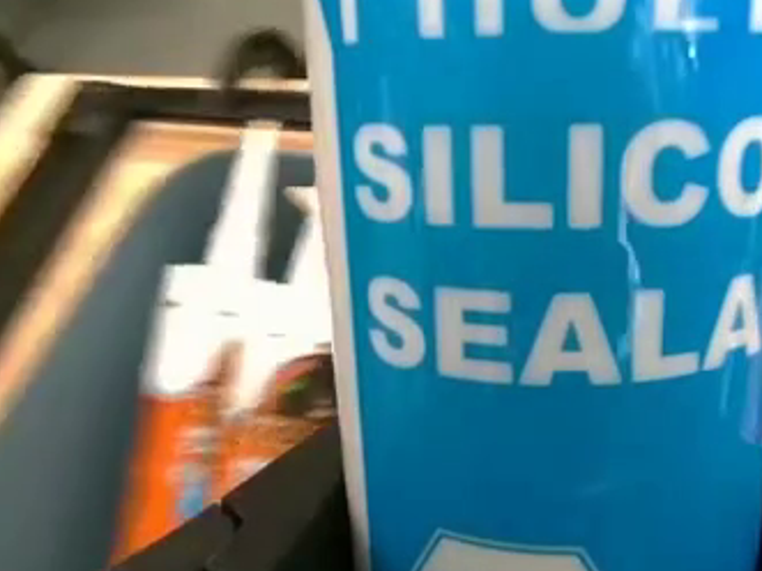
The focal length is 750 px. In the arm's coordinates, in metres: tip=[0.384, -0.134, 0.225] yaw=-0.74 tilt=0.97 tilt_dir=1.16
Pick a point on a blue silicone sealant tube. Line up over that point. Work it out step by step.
Blue silicone sealant tube: pixel (558, 286)
Going straight down, the gripper lands at: (539, 436)
Offset right in the picture ≈ 0.020 m
Offset up in the picture ≈ -0.009 m, ignoring height (the point only appears above the landing spot because of the viewpoint)
Picture right, in the arm's axes = (cos(yaw), sin(yaw)) = (cos(-0.74), sin(-0.74)) = (0.738, -0.674)
Picture up, in the arm's axes = (-sin(yaw), cos(yaw)) = (0.674, 0.738)
Move = offset right * picture right + offset up * picture up = 0.020 * (0.738, -0.674) + (-0.009) * (0.674, 0.738) = (0.009, -0.020) m
Goal = tip + move = (0.384, -0.134) + (0.009, -0.020) = (0.393, -0.154) m
Length of the move = sqrt(0.009^2 + (-0.020)^2) = 0.022 m
Lined up before the move (within 0.02 m)? 0.022 >= 0.02, so no
